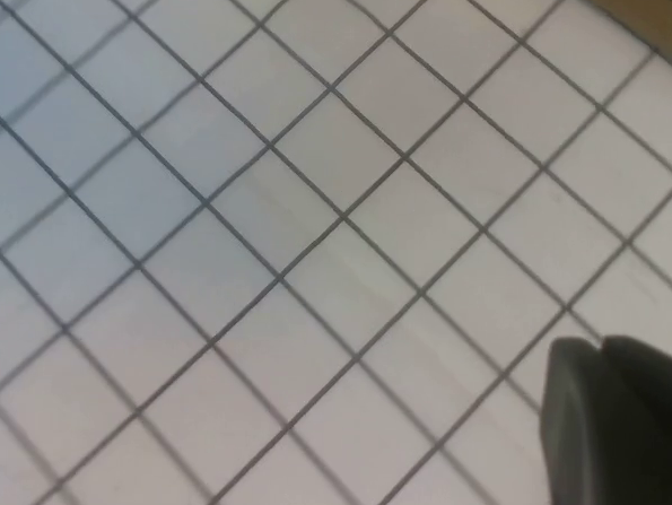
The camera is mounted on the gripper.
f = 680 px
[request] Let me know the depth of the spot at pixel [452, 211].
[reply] In this image, the depth of the spot at pixel [452, 211] is roughly 309 millimeters.
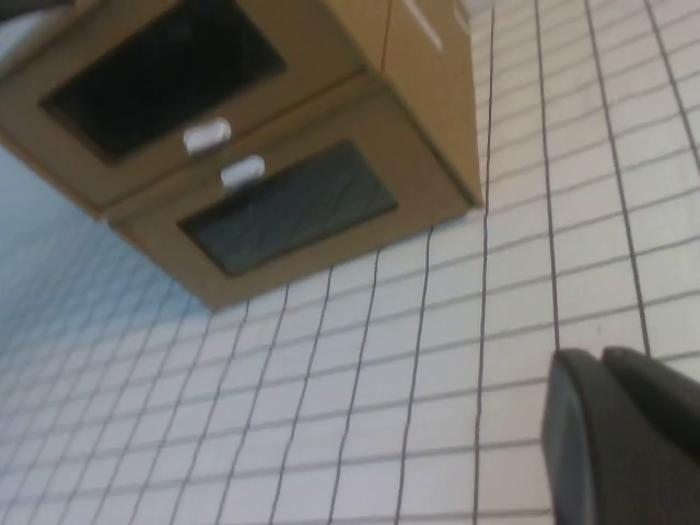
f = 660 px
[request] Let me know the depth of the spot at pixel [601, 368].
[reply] In this image, the depth of the spot at pixel [601, 368] is roughly 104 millimeters.
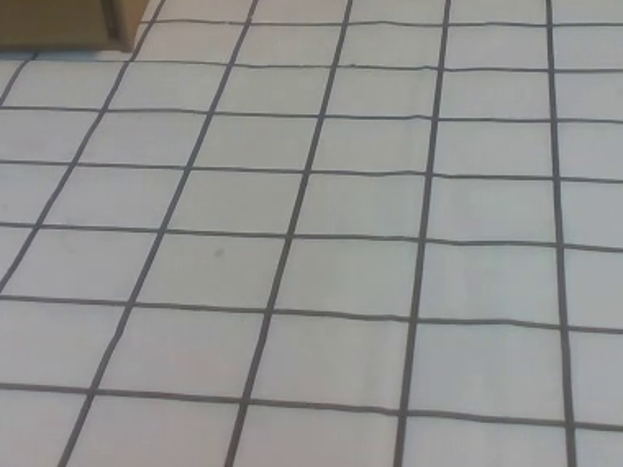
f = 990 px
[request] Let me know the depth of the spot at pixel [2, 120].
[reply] In this image, the depth of the spot at pixel [2, 120] is roughly 416 millimeters.
